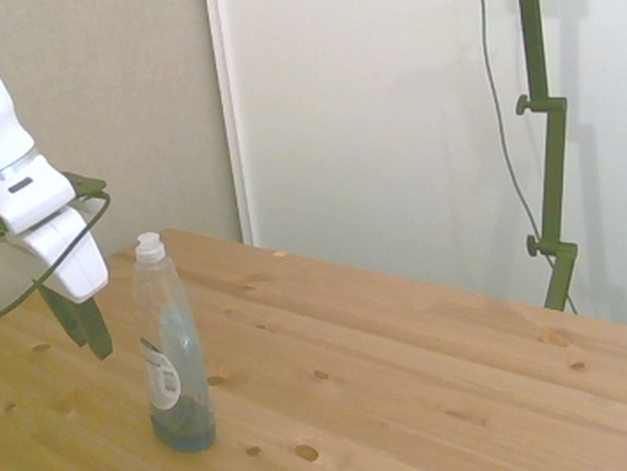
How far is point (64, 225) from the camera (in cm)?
59.0
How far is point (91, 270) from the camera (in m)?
0.599
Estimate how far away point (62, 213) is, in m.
0.596
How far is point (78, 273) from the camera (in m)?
0.593
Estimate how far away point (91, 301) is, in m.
0.653
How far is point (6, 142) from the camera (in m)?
0.607
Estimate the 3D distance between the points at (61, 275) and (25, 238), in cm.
4.3
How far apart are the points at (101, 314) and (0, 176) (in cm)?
16.5
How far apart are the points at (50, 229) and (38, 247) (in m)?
0.018
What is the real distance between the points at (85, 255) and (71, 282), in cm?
2.5
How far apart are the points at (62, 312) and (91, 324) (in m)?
0.083
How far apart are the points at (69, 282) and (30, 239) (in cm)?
4.9
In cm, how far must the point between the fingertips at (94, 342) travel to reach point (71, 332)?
3.6
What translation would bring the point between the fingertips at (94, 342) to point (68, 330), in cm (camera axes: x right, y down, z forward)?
-3.2, -0.8, 1.7
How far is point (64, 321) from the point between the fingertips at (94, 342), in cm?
4.2
